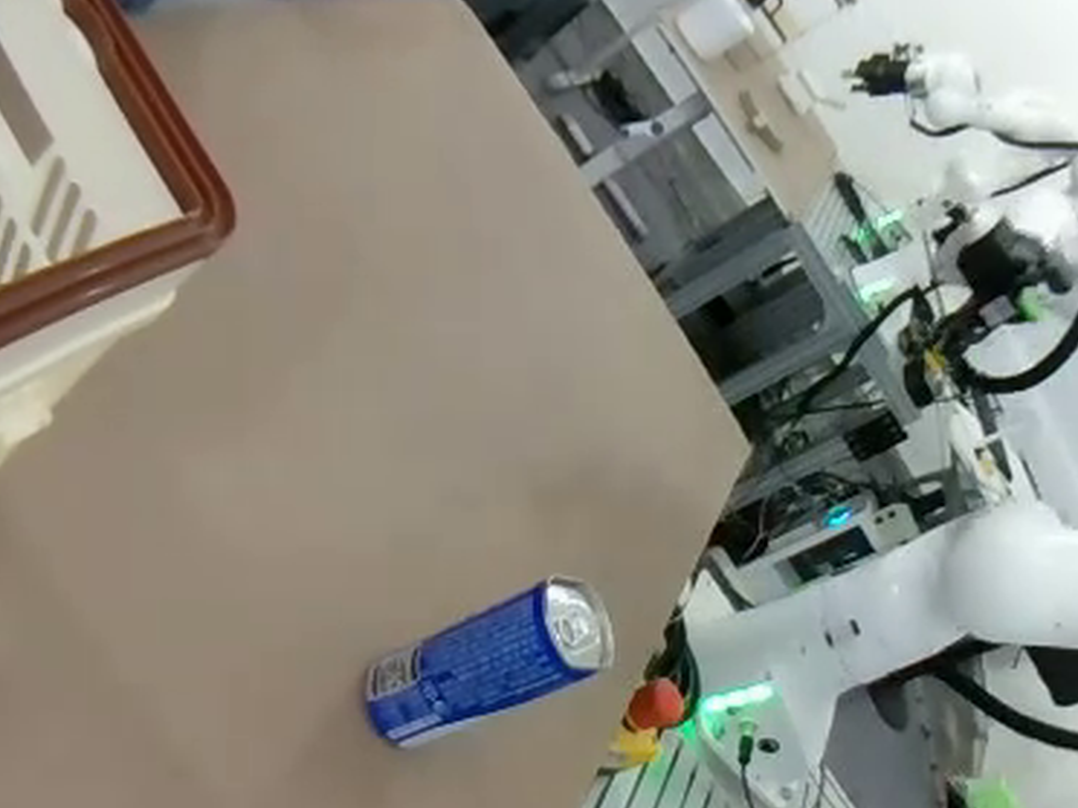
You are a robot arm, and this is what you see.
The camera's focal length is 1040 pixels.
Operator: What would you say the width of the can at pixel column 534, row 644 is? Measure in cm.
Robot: My estimate is 4.7 cm.
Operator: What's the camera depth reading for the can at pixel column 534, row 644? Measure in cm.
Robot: 46.7 cm, roughly.
